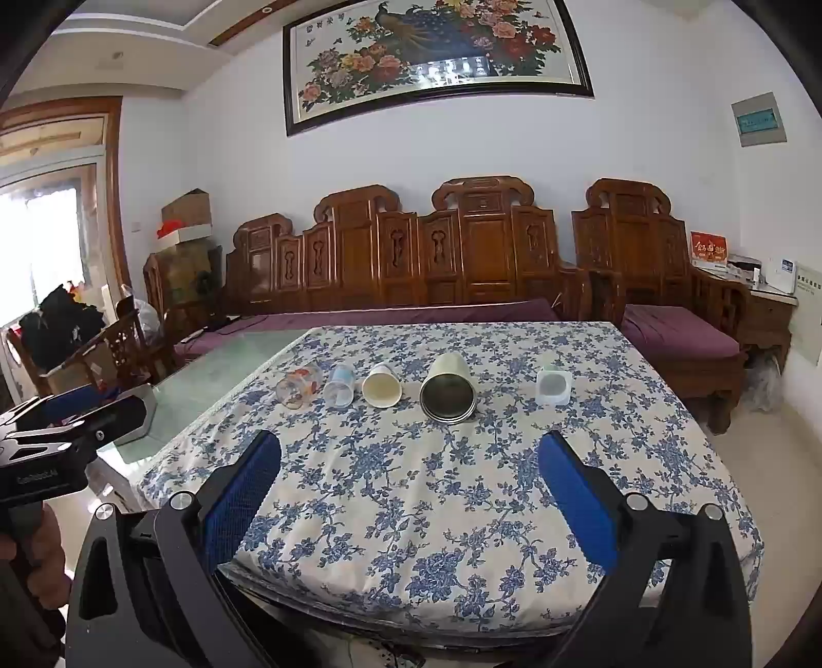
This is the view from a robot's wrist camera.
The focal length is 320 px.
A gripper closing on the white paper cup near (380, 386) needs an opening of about 7.4 cm.
